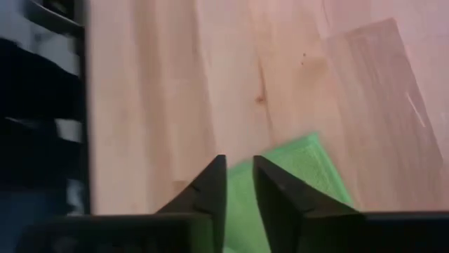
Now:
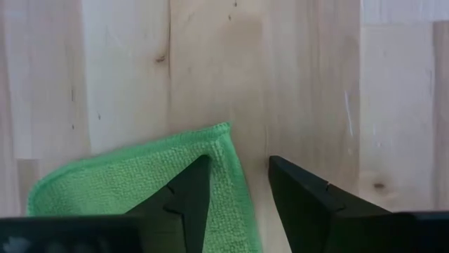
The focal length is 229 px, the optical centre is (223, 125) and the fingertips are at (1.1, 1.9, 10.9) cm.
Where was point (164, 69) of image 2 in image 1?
[263, 106]
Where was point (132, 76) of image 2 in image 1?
[243, 113]
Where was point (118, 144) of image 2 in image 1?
[239, 160]
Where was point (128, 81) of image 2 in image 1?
[240, 117]
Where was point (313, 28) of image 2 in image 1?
[365, 57]
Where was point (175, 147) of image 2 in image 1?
[280, 154]
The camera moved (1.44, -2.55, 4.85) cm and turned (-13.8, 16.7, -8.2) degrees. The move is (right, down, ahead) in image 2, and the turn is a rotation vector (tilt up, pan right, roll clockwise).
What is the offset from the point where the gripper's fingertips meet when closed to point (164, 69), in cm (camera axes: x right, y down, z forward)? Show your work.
Match in image 1: (263, 106)
Lens distortion: small
With the camera's turn undone = (263, 106) rotated by (13.8, -16.7, 8.2) degrees = (202, 50)
Shift in x = 202 - 164 = 38 px
Pixels from centre = 202 - 223 = -21 px
Depth = (focal length · move right - pixels from centre · move ahead) / shift = (229 · 1.44 - (-21) · 4.85) / 38 = (329.76 - (-101.85)) / 38 = 431.61 / 38 = 11.4 cm
Right of the camera = (x - centre x) · depth / focal length = (164 - 223) · 11.4 / 229 = -2.9 cm
Down from the camera = (y - centre y) · depth / focal length = (69 - 125) · 11.4 / 229 = -2.8 cm
From the fingertips = (right, down, depth) - fingertips = (-2.9, -2.8, 11.4) - (1.1, 1.9, 10.9) = (-4.0, -4.7, 0.5) cm
Between the fingers? no
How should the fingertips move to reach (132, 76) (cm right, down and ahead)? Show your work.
Match in image 1: (243, 113)
Lens distortion: small
With the camera's turn undone = (243, 113) rotated by (13.8, -16.7, 8.2) degrees = (181, 53)
Shift in x = 181 - 132 = 49 px
Pixels from centre = 181 - 223 = -42 px
Depth = (focal length · move right - pixels from centre · move ahead) / shift = (229 · 1.44 - (-42) · 4.85) / 49 = (329.76 - (-203.7)) / 49 = 533.46 / 49 = 10.9 cm
Right of the camera = (x - centre x) · depth / focal length = (132 - 223) · 10.9 / 229 = -4.3 cm
Down from the camera = (y - centre y) · depth / focal length = (76 - 125) · 10.9 / 229 = -2.3 cm
From the fingertips = (right, down, depth) - fingertips = (-4.3, -2.3, 10.9) - (1.1, 1.9, 10.9) = (-5.4, -4.2, 0.0) cm
Between the fingers? no
